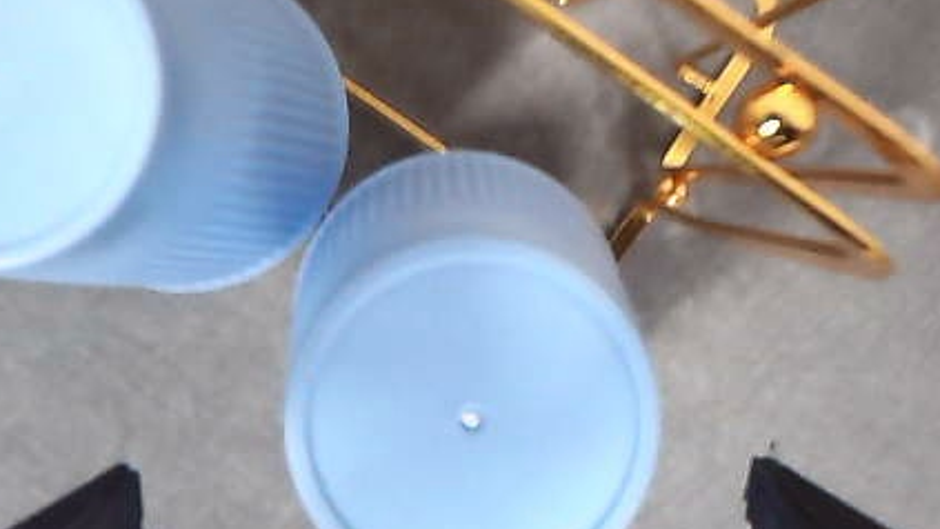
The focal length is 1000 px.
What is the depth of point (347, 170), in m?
0.293
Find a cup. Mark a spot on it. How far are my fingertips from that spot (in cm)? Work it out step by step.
Where the fingertips would meet: at (452, 495), depth ≈ 12.3 cm
Cup: at (474, 403), depth ≈ 14.9 cm
Forward = object depth − fingertip depth = 14.9 − 12.3 = 2.6 cm
Right of the fingertips ≈ 0.3 cm
Down from the fingertips ≈ -0.7 cm
Straight-line distance = √(forward² + right² + down²) = √(2.6² + 0.3² + (-0.7)²) = 2.7 cm
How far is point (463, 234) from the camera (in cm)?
14.7
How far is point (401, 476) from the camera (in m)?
0.150
